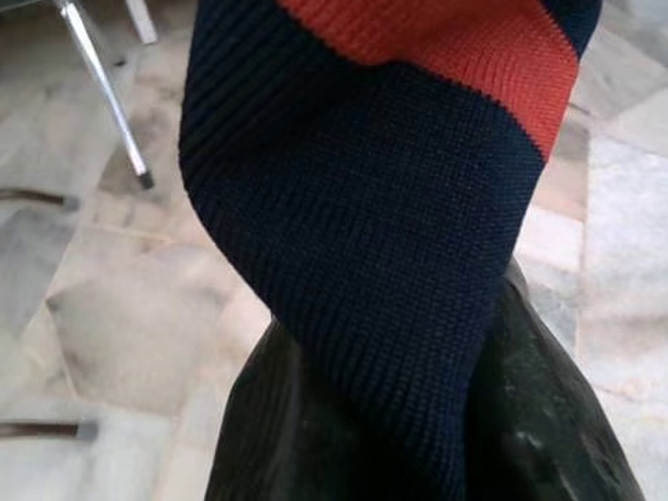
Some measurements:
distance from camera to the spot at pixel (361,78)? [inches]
2.4in
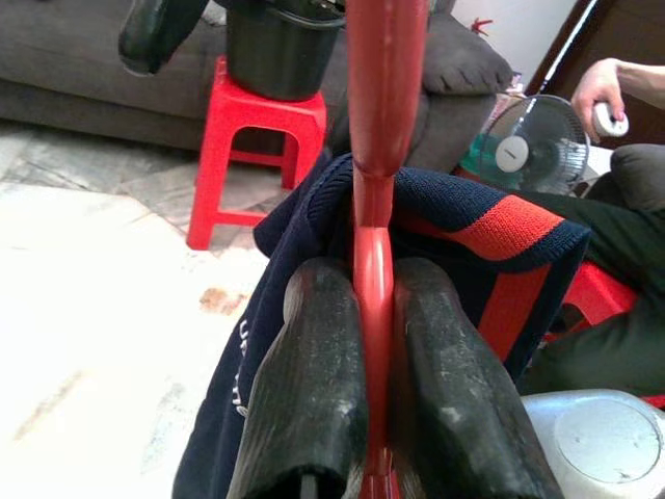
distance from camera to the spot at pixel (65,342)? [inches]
32.4in
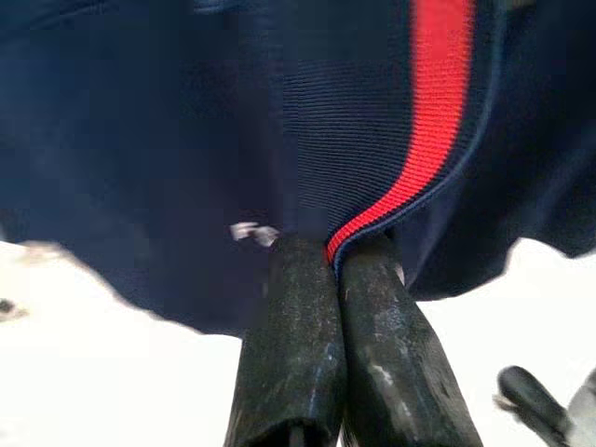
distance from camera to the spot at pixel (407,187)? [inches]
2.9in
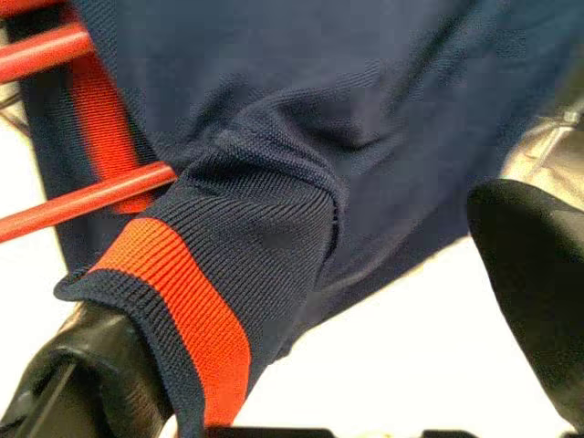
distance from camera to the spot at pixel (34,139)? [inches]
3.9in
